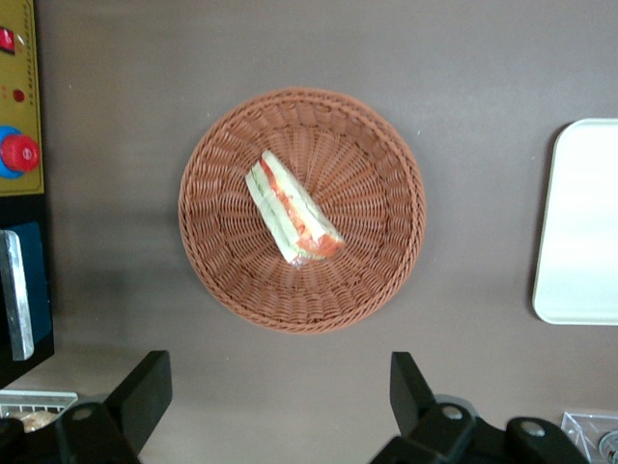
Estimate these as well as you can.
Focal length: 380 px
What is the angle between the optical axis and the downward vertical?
11 degrees.
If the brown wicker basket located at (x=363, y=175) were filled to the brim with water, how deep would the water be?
45 millimeters.
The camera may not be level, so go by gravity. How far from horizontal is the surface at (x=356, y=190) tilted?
3 degrees.
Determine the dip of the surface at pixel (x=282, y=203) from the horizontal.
39 degrees.
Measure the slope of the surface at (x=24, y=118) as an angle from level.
88 degrees.
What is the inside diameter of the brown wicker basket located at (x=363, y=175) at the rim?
273 millimeters.
